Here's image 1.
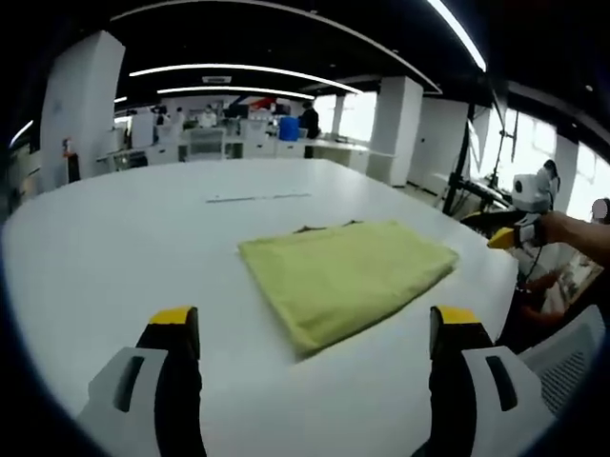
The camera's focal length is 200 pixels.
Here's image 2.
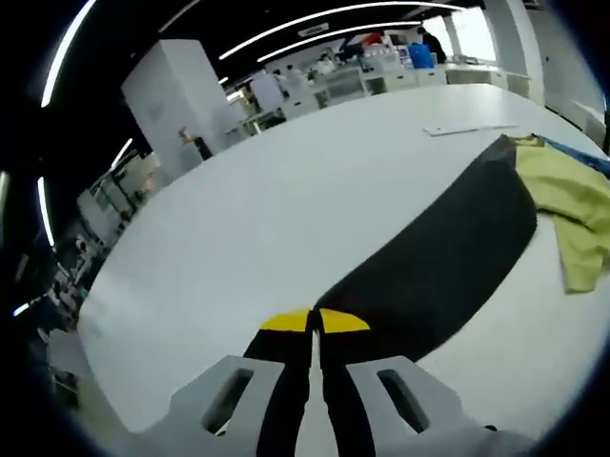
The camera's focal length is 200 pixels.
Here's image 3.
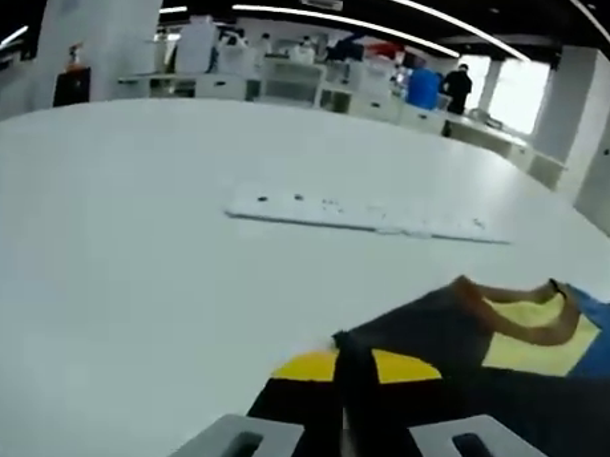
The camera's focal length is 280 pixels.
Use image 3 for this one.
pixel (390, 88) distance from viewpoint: 194.0cm
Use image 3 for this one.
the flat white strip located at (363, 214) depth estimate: 25.6cm
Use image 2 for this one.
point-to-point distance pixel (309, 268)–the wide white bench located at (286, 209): 13.9cm
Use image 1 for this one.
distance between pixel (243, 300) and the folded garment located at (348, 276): 14.7cm
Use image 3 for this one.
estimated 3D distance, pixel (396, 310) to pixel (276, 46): 700.8cm
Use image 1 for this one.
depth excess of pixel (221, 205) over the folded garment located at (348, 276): 16.6cm
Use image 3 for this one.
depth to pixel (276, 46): 561.7cm
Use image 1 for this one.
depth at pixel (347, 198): 60.6cm
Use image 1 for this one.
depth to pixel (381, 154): 347.9cm
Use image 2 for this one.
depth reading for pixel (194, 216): 50.3cm
